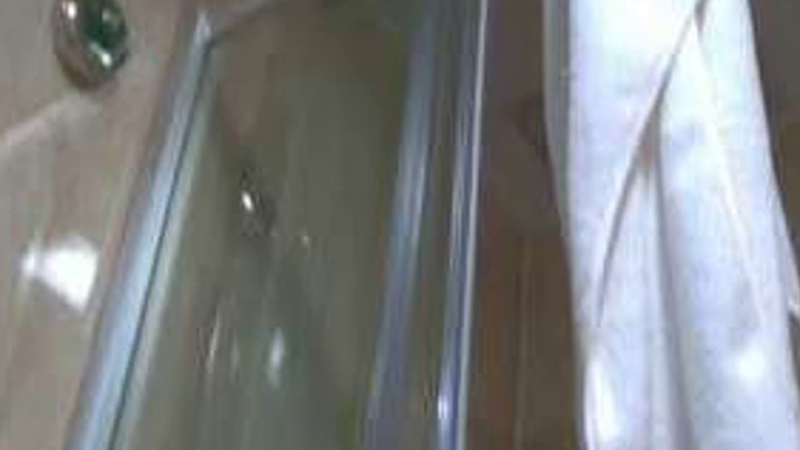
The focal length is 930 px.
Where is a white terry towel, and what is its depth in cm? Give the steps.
Pixel: (687, 297)
Edges: (565, 235), (784, 222)
Size in the image = sqrt((784 - 565)^2 + (235 - 222)^2) = 219 px
Real size ≈ 14.7 cm
Depth = focal length * real size / size in the image = 930 * 14.7 / 219 = 62.4 cm
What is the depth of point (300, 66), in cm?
119.9
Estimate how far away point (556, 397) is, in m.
1.709
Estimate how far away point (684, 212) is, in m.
0.613
